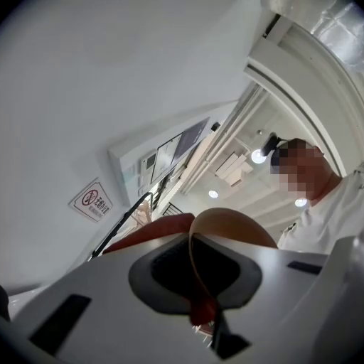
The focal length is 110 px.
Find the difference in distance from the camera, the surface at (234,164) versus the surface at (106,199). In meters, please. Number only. 3.525
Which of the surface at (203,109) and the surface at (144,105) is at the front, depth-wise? surface at (144,105)
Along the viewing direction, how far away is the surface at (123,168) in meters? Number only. 0.305
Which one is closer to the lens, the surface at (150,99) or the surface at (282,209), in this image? surface at (150,99)
